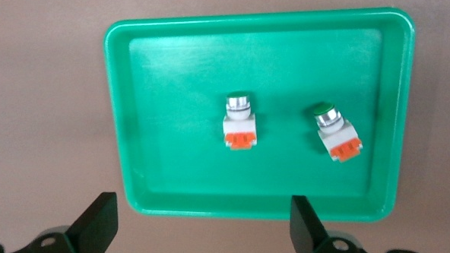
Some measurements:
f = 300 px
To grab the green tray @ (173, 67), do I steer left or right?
left
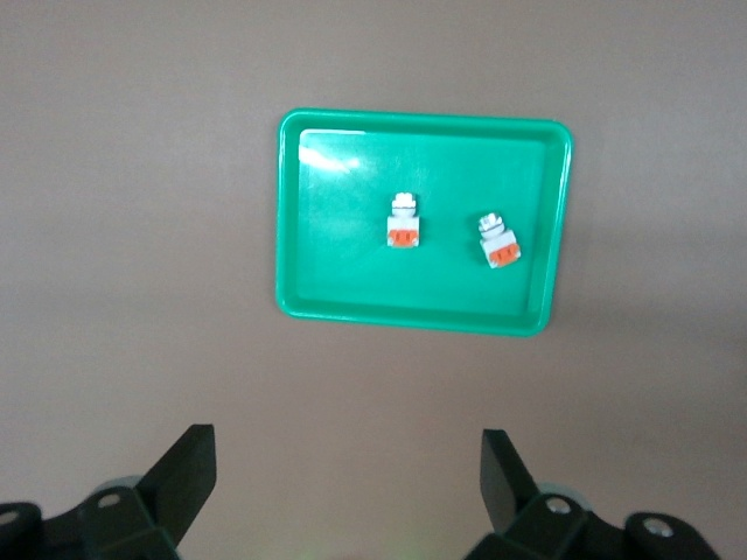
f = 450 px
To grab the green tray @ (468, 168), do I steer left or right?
right
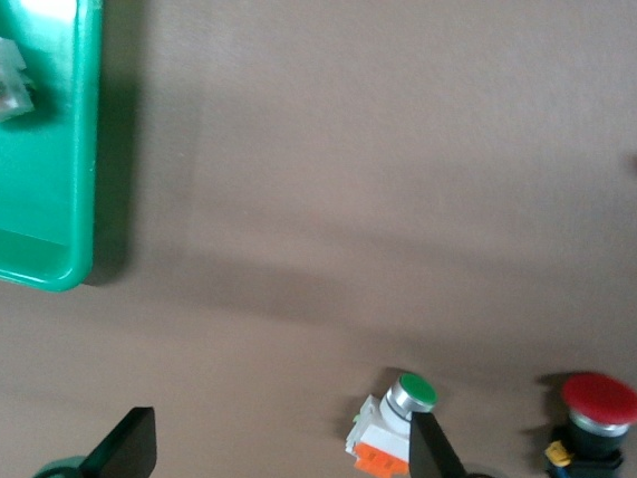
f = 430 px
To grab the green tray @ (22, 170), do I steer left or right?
left
